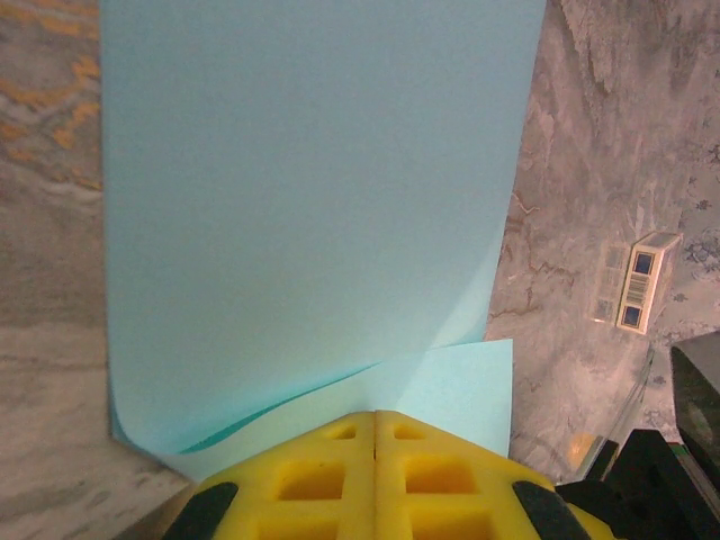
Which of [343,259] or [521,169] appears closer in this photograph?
[343,259]

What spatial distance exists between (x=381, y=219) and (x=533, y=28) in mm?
75

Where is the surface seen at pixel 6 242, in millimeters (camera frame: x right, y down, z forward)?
(-35, -3, 42)

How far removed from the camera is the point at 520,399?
178 millimetres

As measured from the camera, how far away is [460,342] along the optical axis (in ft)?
0.399

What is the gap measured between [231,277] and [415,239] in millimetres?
45

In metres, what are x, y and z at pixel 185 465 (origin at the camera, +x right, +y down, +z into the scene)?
(-0.026, 0.028, 0.062)

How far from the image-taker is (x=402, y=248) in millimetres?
92

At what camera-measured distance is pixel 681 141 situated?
1.166 feet

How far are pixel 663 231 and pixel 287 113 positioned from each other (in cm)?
42.1

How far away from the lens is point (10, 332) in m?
0.044

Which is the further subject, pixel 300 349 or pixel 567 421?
pixel 567 421

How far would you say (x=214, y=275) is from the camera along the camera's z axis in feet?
0.197

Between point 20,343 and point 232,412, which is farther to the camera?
point 232,412

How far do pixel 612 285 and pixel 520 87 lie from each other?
196 mm

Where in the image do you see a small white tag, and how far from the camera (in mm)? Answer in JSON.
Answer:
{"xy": [636, 282], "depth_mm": 292}

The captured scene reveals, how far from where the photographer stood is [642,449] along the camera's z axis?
147 mm

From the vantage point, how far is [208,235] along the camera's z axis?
5.8 cm
